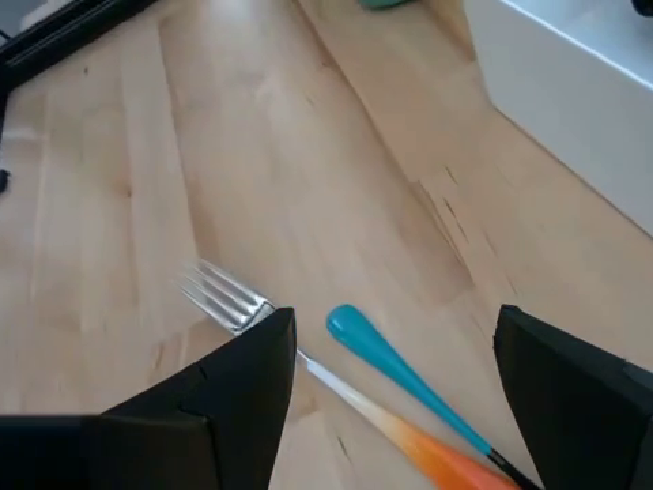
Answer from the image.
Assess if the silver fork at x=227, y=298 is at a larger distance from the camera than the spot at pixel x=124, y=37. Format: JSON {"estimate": false}
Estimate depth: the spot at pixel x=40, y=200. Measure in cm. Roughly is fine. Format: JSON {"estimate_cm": 39}
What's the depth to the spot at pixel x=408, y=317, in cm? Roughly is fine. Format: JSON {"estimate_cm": 21}
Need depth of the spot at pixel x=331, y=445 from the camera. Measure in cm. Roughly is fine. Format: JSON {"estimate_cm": 20}
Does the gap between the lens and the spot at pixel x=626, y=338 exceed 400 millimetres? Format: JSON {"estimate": false}
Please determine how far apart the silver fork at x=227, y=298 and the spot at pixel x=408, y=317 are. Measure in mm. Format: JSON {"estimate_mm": 107}
